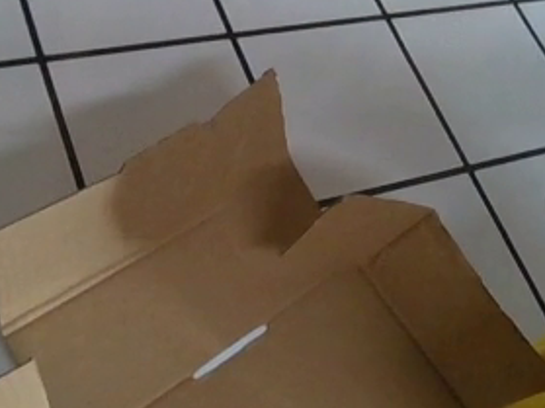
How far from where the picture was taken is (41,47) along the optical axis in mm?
350

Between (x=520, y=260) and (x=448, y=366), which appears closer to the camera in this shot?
(x=448, y=366)

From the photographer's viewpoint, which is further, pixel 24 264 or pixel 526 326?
pixel 526 326

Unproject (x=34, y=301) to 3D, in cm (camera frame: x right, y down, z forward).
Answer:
(-9.1, 3.7, 29.3)

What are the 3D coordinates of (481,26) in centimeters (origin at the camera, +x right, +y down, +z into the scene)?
(12.5, -10.7, 46.6)

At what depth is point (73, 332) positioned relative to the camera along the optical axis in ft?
0.981

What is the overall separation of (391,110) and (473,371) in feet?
0.464

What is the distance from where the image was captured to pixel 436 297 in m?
0.339

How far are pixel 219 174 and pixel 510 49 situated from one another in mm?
227

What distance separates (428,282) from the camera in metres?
0.339

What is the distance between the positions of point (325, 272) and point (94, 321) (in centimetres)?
10.6

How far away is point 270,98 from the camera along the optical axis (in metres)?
0.324

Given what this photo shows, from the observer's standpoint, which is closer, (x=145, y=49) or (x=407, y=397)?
(x=407, y=397)

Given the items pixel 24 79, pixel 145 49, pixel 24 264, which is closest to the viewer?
pixel 24 264

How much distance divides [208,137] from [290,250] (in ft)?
0.208

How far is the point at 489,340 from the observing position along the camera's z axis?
32.9 cm

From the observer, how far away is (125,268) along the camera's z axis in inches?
12.53

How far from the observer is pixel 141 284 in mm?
318

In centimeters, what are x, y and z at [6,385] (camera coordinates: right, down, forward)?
(-9.4, 6.4, 27.2)

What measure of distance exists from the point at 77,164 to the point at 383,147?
156 mm

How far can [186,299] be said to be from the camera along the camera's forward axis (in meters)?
0.322

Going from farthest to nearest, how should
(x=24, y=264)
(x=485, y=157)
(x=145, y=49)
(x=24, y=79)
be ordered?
1. (x=485, y=157)
2. (x=145, y=49)
3. (x=24, y=79)
4. (x=24, y=264)

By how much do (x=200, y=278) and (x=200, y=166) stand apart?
0.048 m
